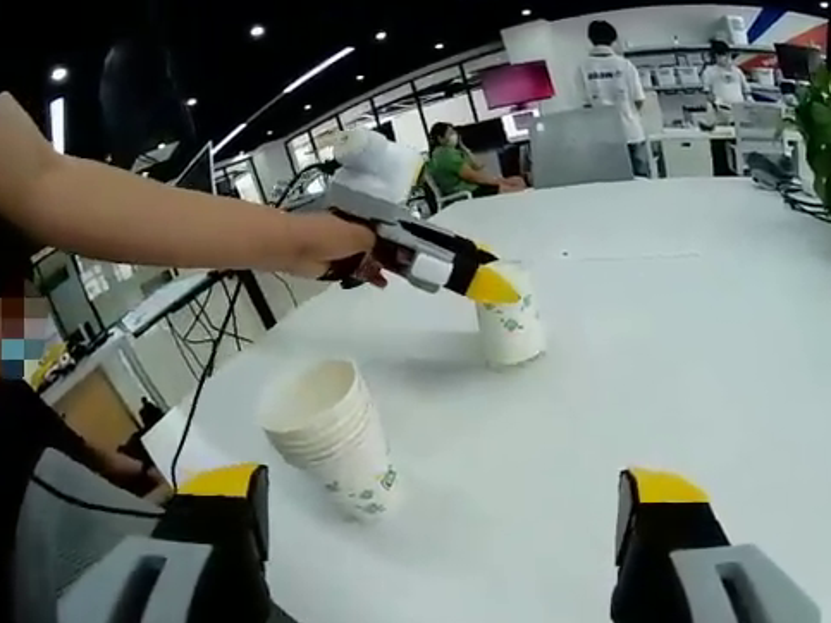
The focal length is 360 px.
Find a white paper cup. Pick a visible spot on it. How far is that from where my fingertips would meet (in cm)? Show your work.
Where the fingertips would meet: pixel (471, 444), depth ≈ 12.8 cm
White paper cup: pixel (513, 336), depth ≈ 34.5 cm
Forward = object depth − fingertip depth = 34.5 − 12.8 = 21.7 cm
Right of the fingertips ≈ 5.9 cm
Down from the fingertips ≈ -1.7 cm
Distance = √(forward² + right² + down²) = √(21.7² + 5.9² + (-1.7)²) = 22.6 cm
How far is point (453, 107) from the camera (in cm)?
496.8
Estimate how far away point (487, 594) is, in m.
0.161
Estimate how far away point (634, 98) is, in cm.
186.5
